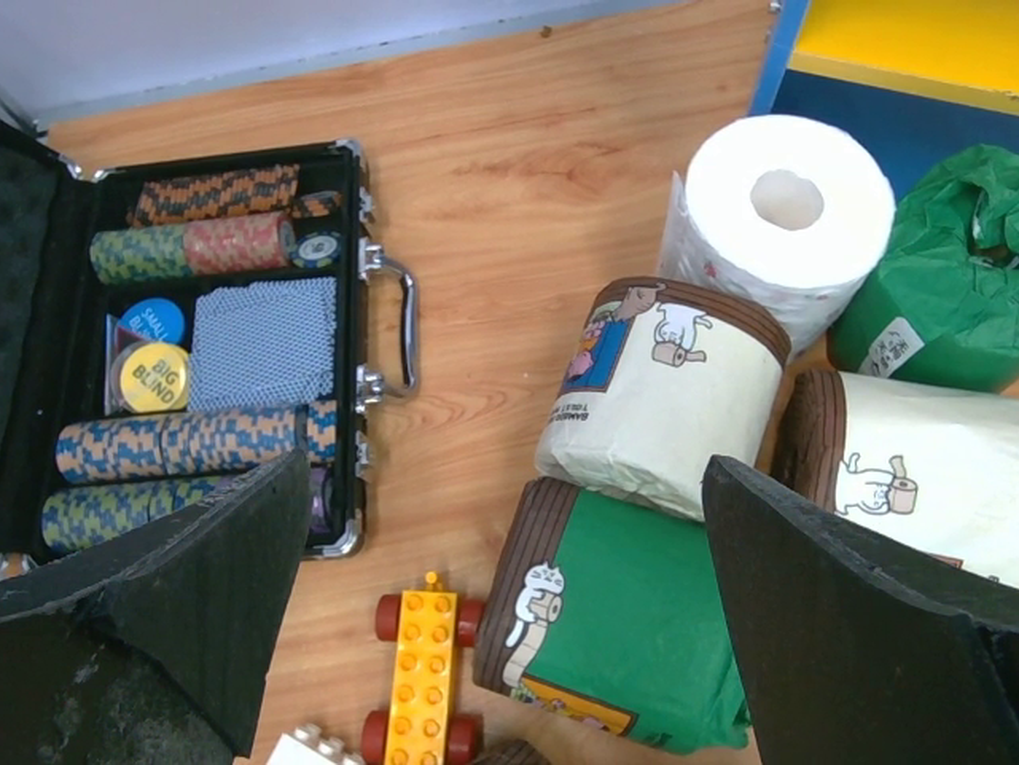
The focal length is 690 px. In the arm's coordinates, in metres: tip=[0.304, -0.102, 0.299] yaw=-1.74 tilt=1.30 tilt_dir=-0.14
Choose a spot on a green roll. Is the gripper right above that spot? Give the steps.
Green roll: pixel (989, 282)
Spot straight below the gripper: (545, 585)
Gap right in the image: about 0.219 m
Gap up in the image: about 0.138 m
Image right, in the arm's axes = (cos(yaw), sin(yaw)) = (cos(-1.74), sin(-1.74)) = (-0.168, -0.986)
Image up, in the arm's axes = (-sin(yaw), cos(yaw)) = (0.986, -0.168)
Move = gap right * image right + gap up * image up = 0.219 * (-0.168, -0.986) + 0.138 * (0.986, -0.168) = (0.099, -0.239) m
Goal = tip + move = (0.304, -0.102) + (0.099, -0.239) = (0.403, -0.341) m
Length of the move = sqrt(0.099^2 + (-0.239)^2) = 0.259 m
Lined up (within 0.02 m)? 0.259 >= 0.02, so no
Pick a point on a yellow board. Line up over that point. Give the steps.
Yellow board: pixel (422, 676)
Spot straight below the gripper: (545, 585)
Gap right in the image: about -0.072 m
Gap up in the image: about -0.039 m
Image right, in the arm's axes = (cos(yaw), sin(yaw)) = (cos(-1.74), sin(-1.74)) = (-0.168, -0.986)
Image up, in the arm's axes = (-sin(yaw), cos(yaw)) = (0.986, -0.168)
Move = gap right * image right + gap up * image up = -0.072 * (-0.168, -0.986) + (-0.039) * (0.986, -0.168) = (-0.026, 0.078) m
Goal = tip + move = (0.304, -0.102) + (-0.026, 0.078) = (0.278, -0.024) m
Length of the move = sqrt((-0.026)^2 + 0.078^2) = 0.082 m
Lined up already (within 0.02 m)? 0.082 >= 0.02, so no
